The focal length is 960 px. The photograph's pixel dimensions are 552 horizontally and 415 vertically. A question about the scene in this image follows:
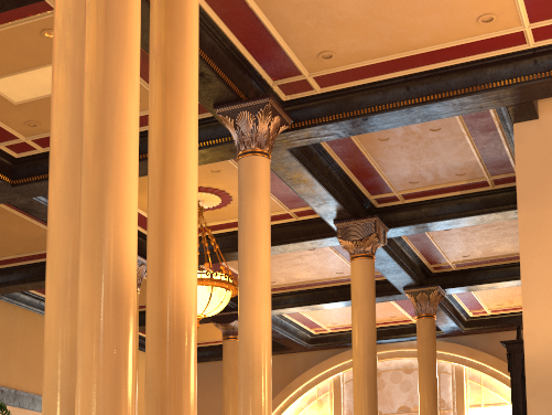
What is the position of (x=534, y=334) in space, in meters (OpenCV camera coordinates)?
(2.84, 1.38, 10.46)

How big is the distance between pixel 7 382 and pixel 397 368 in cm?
911

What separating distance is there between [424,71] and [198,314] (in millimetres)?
4726

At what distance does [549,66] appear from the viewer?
10.4 m

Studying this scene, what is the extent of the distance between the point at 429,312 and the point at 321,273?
2.12 m

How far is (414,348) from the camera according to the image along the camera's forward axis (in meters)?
22.1

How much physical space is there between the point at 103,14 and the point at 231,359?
43.7 ft

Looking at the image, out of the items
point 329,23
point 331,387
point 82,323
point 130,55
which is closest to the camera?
point 82,323

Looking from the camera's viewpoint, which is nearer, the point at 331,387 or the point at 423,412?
the point at 423,412

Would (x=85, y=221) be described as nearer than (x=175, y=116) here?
Yes

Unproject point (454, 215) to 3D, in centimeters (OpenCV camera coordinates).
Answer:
(260, 15, 1430)

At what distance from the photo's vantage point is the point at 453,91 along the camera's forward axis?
35.1 ft

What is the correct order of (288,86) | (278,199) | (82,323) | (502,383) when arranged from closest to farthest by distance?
(82,323) < (288,86) < (278,199) < (502,383)

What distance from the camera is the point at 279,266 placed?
57.1ft

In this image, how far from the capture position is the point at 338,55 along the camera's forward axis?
10419 millimetres

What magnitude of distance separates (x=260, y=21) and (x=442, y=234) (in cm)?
717

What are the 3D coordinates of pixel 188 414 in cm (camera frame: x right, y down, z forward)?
(-55, 135, 617)

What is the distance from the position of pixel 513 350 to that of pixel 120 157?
6.11 m

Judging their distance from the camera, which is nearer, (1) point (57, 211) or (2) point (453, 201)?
(1) point (57, 211)

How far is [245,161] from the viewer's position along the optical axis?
10515 millimetres

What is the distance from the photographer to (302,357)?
76.8 ft

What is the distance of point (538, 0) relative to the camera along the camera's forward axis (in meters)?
9.58

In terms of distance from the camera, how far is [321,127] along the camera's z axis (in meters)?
11.3
